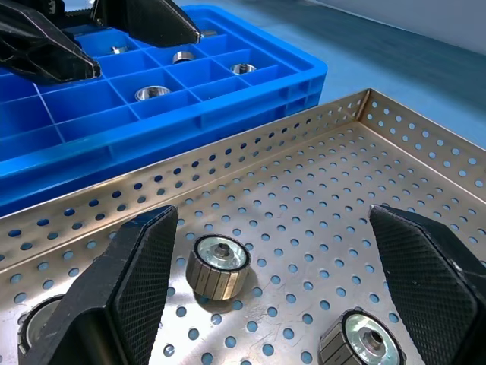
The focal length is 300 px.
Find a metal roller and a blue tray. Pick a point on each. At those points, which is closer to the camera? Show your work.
Metal roller: at (218, 262), depth ≈ 16.5 cm
Blue tray: at (103, 144), depth ≈ 18.8 cm
Comparison: 16.5 < 18.8
Answer: metal roller
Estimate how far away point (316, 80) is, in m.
0.28
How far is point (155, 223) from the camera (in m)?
0.08
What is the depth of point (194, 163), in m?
0.23
